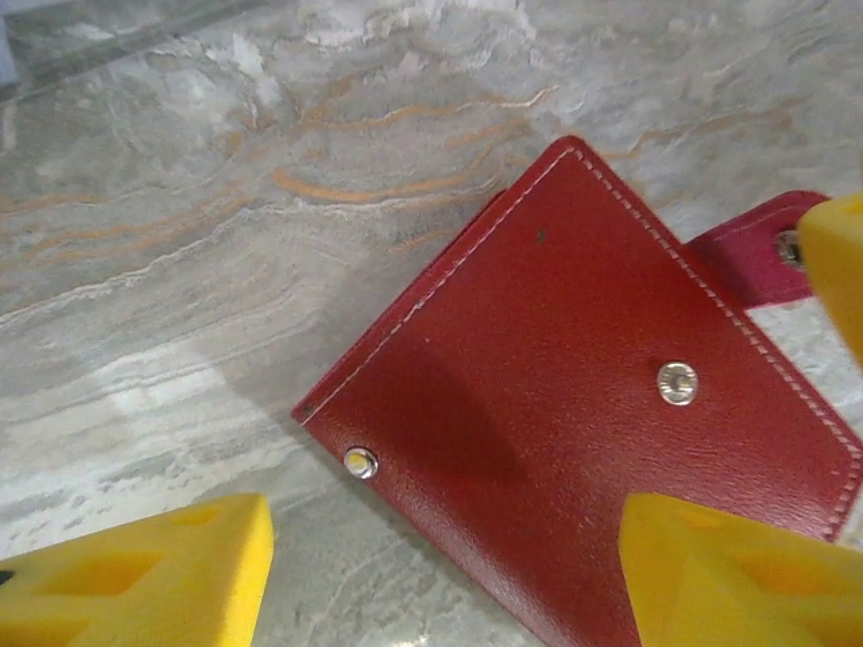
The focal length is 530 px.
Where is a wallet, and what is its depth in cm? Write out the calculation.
Pixel: (573, 363)
Opposite edges: (470, 573), (824, 198)
Span in the image = √((824 - 470)² + (573 - 198)²) = 516 px
Actual span ≈ 9.2 cm
Depth = focal length · actual span / span in the image = 530 · 9.2 / 516 = 9.4 cm
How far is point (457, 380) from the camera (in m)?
0.099
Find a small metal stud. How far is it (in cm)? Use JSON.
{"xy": [678, 378], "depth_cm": 10.6}
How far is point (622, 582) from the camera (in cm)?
10.4
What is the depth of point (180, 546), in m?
0.070
